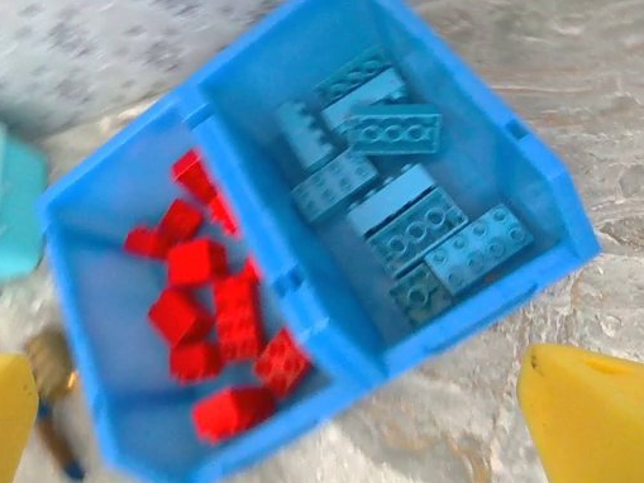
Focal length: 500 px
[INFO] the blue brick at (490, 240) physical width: 1.2 inches
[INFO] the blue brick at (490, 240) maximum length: 2.5 inches
